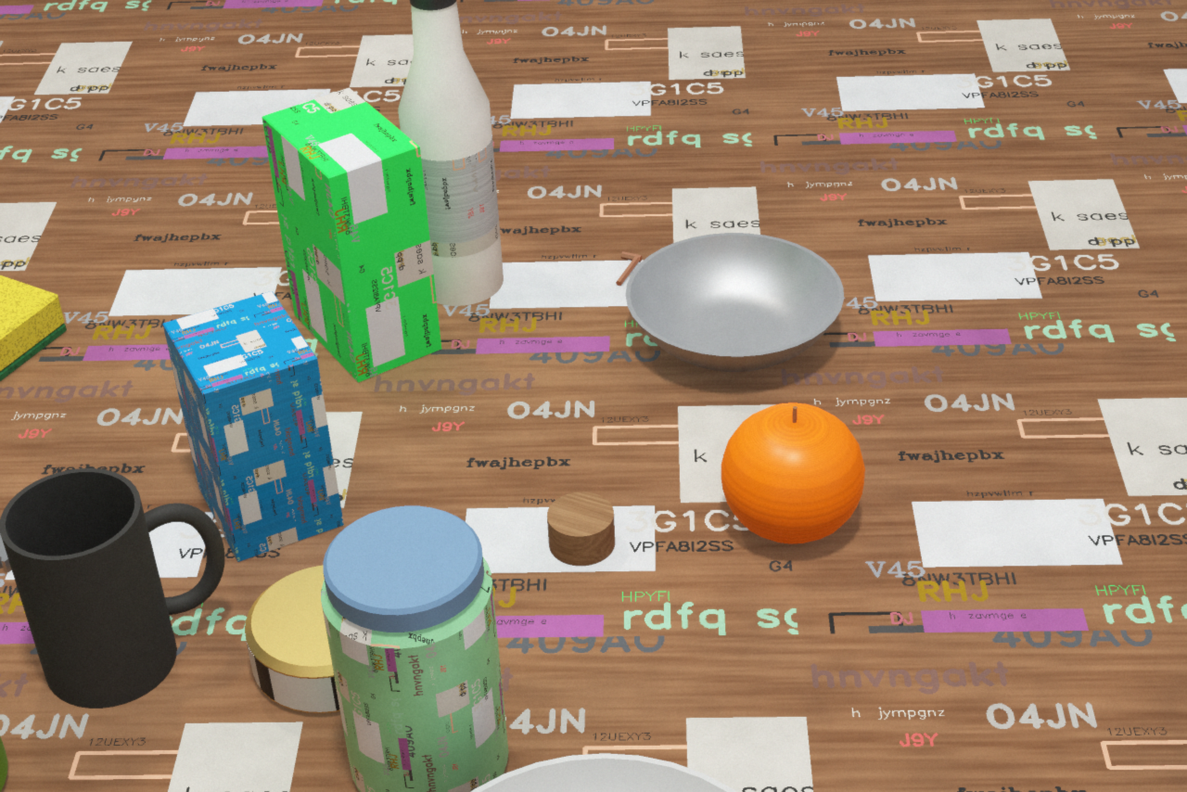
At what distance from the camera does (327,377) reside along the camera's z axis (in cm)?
121.3

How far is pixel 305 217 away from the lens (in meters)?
1.175

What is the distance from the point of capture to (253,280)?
4.289 feet

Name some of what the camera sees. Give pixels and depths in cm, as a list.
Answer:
- bowl (734,300): 125.8 cm
- mug (102,588): 94.0 cm

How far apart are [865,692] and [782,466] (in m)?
0.132

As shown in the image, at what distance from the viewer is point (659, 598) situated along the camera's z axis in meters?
1.038

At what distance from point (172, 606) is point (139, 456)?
176 mm

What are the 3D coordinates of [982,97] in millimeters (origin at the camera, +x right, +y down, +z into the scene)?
(310, -238, 1476)

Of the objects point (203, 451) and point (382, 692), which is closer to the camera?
point (382, 692)

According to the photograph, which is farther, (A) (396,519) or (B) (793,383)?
(B) (793,383)

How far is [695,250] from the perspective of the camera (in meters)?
1.260

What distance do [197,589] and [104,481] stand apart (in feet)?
0.263

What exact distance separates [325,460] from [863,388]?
1.152ft

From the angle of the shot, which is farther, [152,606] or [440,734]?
[152,606]

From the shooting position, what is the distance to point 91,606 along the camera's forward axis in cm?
94.4

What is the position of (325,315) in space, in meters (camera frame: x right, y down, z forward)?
(-0.175, -0.053, 1.212)

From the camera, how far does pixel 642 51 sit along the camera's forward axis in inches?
61.44

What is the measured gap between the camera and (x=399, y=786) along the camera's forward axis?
90.1 cm
